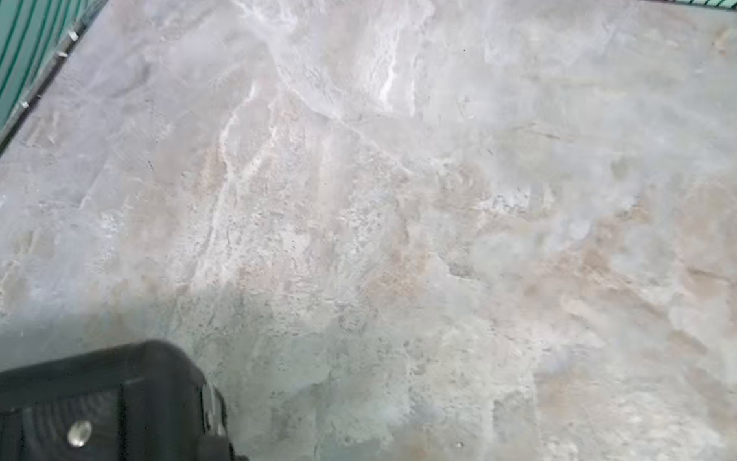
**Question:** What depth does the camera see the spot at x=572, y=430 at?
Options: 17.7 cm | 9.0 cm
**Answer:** 17.7 cm

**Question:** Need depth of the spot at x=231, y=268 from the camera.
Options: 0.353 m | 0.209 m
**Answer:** 0.209 m

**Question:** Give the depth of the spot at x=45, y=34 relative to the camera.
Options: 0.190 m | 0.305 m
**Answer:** 0.305 m

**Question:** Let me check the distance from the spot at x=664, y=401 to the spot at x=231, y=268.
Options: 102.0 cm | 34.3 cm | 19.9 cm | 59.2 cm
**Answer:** 19.9 cm

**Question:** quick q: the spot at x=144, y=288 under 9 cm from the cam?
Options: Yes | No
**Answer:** No

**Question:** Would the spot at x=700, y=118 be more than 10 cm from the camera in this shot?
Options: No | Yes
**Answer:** Yes

